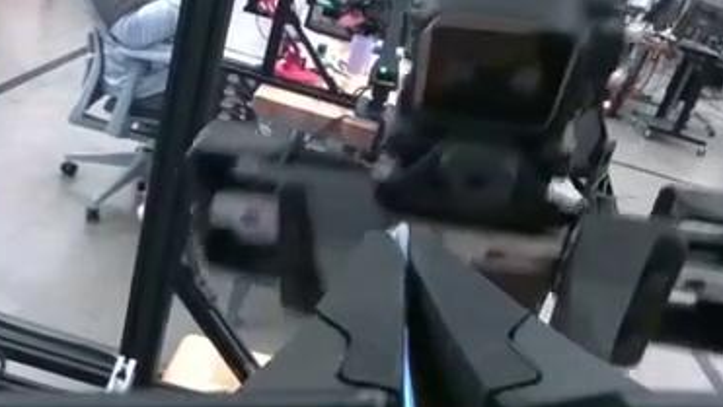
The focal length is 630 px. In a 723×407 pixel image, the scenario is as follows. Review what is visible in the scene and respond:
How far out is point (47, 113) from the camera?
3.214 metres

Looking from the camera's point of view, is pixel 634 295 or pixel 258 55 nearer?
pixel 634 295

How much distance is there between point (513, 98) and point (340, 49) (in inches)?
82.16

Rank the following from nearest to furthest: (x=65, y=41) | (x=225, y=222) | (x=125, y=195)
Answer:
(x=225, y=222), (x=125, y=195), (x=65, y=41)

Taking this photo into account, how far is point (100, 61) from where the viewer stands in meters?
2.298

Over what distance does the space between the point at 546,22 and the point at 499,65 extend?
0.018 metres

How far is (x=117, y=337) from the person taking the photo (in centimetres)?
200.7

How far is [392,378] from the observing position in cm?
6.4

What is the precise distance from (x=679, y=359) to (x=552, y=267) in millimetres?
3084

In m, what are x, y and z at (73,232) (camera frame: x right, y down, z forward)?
(-1.110, 0.110, 2.414)

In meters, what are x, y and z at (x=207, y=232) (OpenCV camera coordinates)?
(-0.052, 0.010, 0.215)

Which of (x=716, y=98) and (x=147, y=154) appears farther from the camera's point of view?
(x=716, y=98)

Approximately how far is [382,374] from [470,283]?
0.026 m

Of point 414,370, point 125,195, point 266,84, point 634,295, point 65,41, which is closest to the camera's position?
point 414,370

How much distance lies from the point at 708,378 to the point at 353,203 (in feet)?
10.194

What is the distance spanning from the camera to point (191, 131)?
558 mm

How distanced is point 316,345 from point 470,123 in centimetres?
14.7

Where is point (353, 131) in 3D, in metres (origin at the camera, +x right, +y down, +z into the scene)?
(-0.025, -0.216, 1.864)

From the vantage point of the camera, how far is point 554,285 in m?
0.207

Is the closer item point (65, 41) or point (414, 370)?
point (414, 370)

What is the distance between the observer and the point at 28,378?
723 millimetres

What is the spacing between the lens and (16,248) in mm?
2240

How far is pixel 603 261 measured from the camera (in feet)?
0.623
